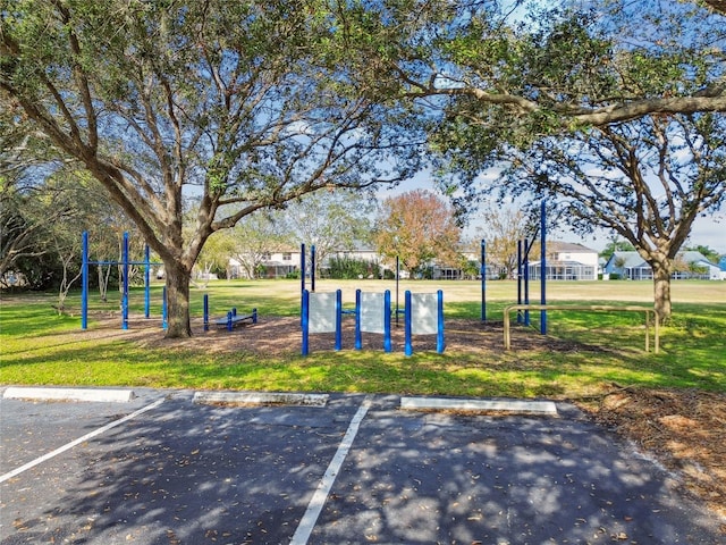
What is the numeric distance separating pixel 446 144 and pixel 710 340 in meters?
9.01

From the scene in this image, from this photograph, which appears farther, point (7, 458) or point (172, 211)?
point (172, 211)

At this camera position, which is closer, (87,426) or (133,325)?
(87,426)

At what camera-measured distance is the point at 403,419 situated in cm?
548

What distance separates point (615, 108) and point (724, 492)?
397cm

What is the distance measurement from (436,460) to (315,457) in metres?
1.08

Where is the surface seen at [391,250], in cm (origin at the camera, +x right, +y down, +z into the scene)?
(314, -240, 5269)

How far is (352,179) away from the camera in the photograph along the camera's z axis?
12.6 meters

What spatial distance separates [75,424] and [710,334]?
1474 cm

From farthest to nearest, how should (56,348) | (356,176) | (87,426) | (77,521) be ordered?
(356,176)
(56,348)
(87,426)
(77,521)

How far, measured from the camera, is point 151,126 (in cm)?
1144

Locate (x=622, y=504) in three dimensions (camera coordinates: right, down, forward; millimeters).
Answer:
(1853, 1658, 3469)

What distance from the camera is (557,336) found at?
12555mm

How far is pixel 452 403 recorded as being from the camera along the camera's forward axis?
233 inches

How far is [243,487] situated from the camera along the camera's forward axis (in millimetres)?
3750

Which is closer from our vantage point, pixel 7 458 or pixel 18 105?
pixel 7 458

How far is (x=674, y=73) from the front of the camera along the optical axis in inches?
282

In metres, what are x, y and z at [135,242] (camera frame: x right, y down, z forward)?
(-11.65, -1.54, 24.86)

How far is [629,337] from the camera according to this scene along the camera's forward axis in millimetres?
12500

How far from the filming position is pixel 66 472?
4.05 metres

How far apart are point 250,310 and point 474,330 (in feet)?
34.2

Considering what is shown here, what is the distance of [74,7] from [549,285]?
156 feet

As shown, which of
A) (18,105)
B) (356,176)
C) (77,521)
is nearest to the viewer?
(77,521)
